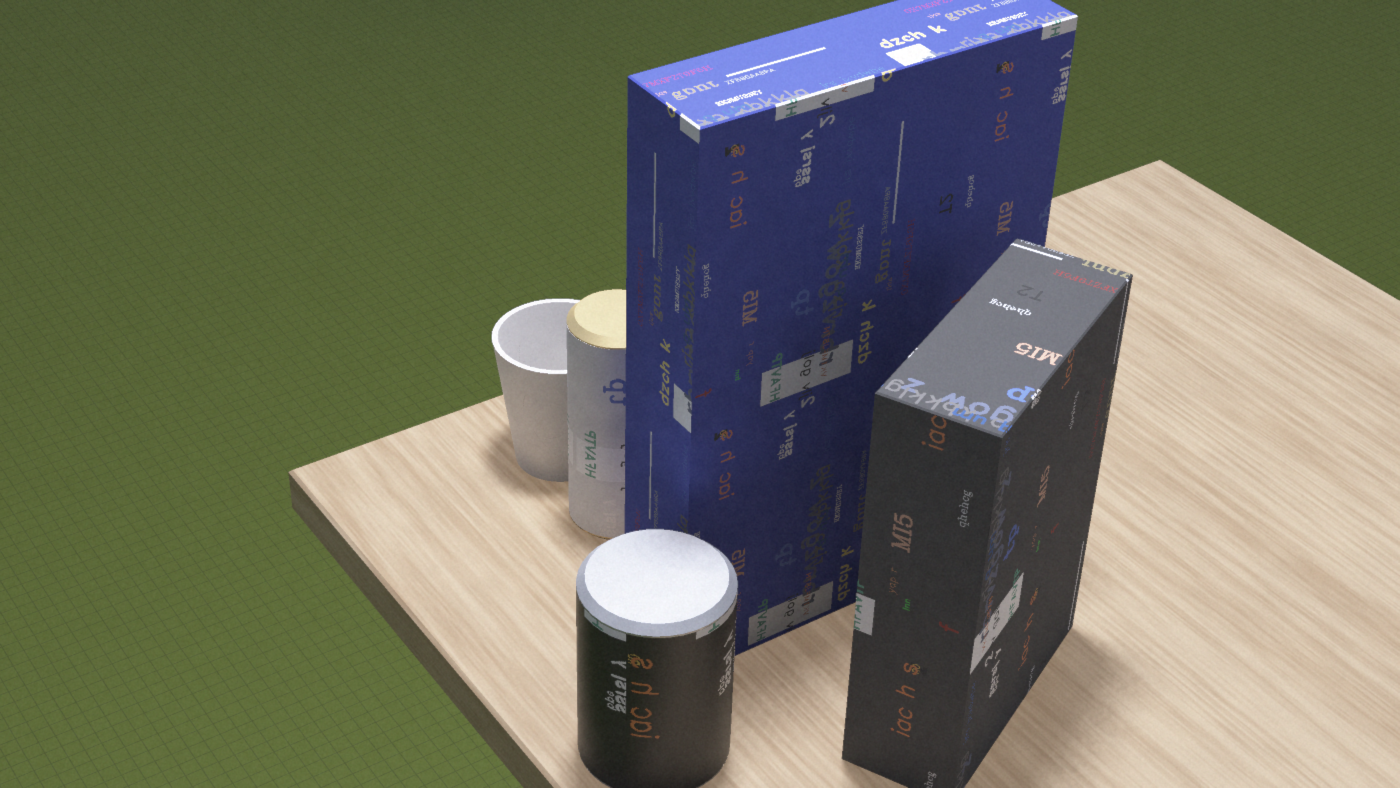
Estimate depth: the can at pixel column 655, row 660. Give it in cm. Answer in a sentence.
Relative to the camera, the can at pixel column 655, row 660 sits at a depth of 93.9cm.

Determine the distance from the can at pixel column 655, row 660 to the box at pixel column 979, row 512. Give it in cm. Answer in a sentence.
The 3D distance between the can at pixel column 655, row 660 and the box at pixel column 979, row 512 comes to 16.1cm.

Does the box at pixel column 979, row 512 lie farther from the camera than the point at column 1126, row 226? True or false?
False

